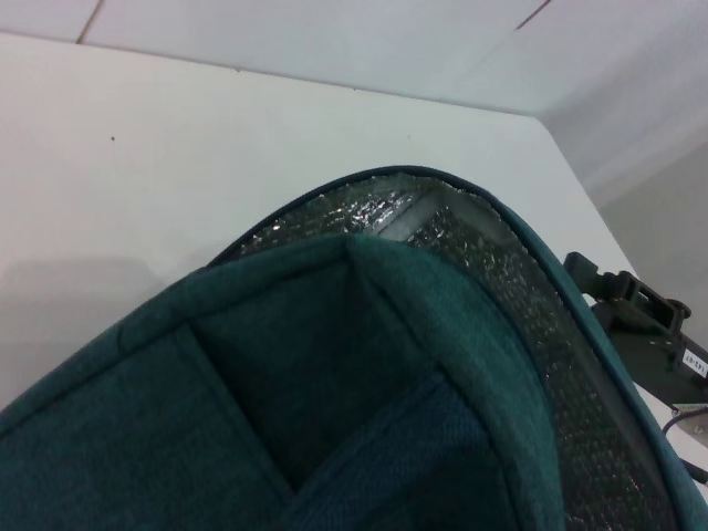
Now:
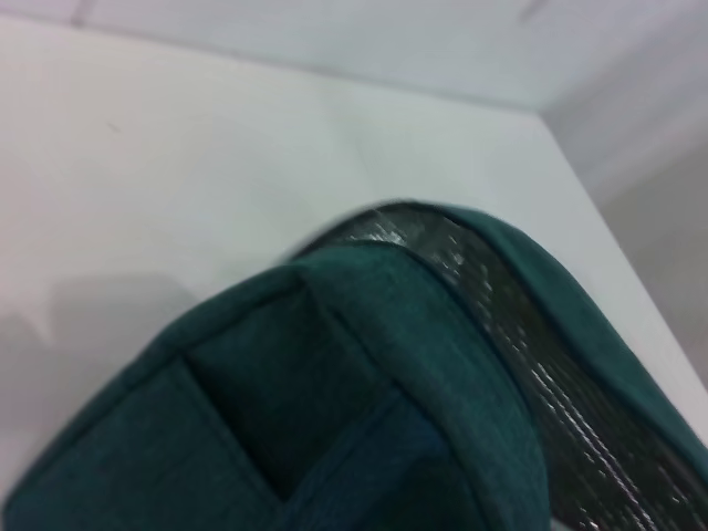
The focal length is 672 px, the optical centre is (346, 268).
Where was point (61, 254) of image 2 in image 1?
[58, 258]
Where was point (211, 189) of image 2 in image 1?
[207, 192]
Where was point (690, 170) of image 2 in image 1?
[694, 166]
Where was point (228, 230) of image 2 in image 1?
[223, 232]
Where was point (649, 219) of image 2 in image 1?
[653, 215]
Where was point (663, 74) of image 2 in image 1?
[662, 71]
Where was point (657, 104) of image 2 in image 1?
[658, 101]
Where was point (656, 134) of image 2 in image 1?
[658, 130]
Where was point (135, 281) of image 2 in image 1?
[131, 283]
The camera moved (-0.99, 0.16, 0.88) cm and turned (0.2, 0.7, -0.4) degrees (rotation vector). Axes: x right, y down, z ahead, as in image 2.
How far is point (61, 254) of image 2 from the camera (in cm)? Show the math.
In image 1: (58, 258)
Lens distortion: small
With the camera's turn undone = (58, 258) rotated by (-0.2, -0.7, 0.4) degrees = (48, 258)
Parallax in x = 48 - 61 = -13 px
Pixels from centre = 48 - 346 = -298 px
Depth = (focal length * move right - pixels from centre * move ahead) / parallax = (672 * (-0.99) - (-298) * 0.88) / (-13) = (-665.28 - (-262.24)) / (-13) = -403.04 / (-13) = 31.0 cm
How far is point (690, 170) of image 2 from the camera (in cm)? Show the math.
In image 1: (694, 166)
Lens distortion: small
With the camera's turn undone = (694, 166) rotated by (-0.2, -0.7, 0.4) degrees = (684, 171)
Parallax in x = 684 - 690 = -6 px, too small to triangulate
Depth ~ 137.2 cm
